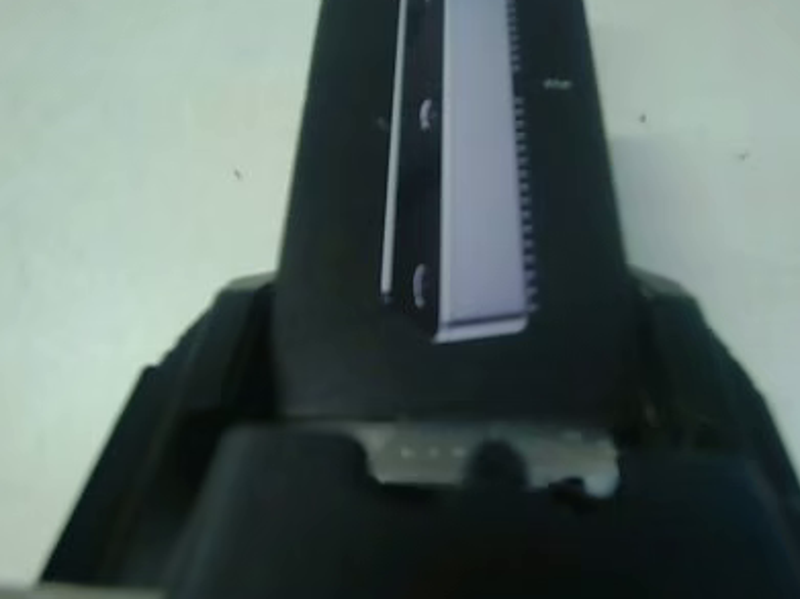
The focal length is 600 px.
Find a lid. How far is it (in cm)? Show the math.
Pixel: (449, 215)
Opposite edges: (293, 176), (610, 185)
Apparent span = √((610 - 293)² + (185 - 176)²) = 317 px
Real span ≈ 5.5 cm
Distance from the camera = focal length · real span / apparent span = 600 · 5.5 / 317 = 10.4 cm
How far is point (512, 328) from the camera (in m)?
0.09
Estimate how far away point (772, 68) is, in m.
0.20
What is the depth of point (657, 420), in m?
0.08
